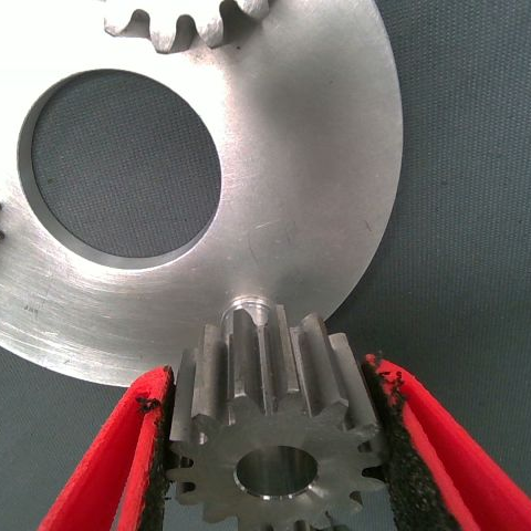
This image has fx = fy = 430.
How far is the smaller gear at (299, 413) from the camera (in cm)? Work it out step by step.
Physical size ≈ 3.6 cm
Endpoints: (174, 413), (374, 413)
Size in the image = 374 - 174 = 200 px
Depth = focal length * physical size / size in the image = 430 * 3.6 / 200 = 7.7 cm
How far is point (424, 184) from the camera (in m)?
0.111
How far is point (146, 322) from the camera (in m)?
0.125
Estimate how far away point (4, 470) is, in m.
0.171
